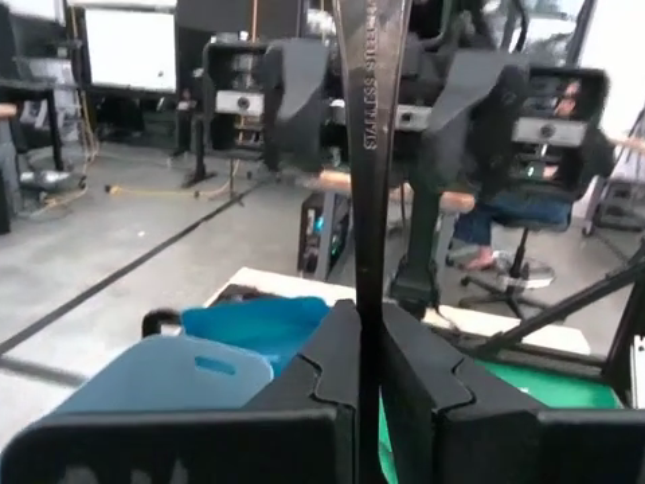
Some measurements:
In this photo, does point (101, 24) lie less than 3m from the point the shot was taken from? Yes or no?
No

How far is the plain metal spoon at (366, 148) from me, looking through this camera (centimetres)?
8.7cm

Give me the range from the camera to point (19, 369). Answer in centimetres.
181.5cm

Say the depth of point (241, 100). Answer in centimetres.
21.7cm

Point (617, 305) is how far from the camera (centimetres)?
282.9cm

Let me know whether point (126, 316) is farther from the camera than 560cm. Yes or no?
No

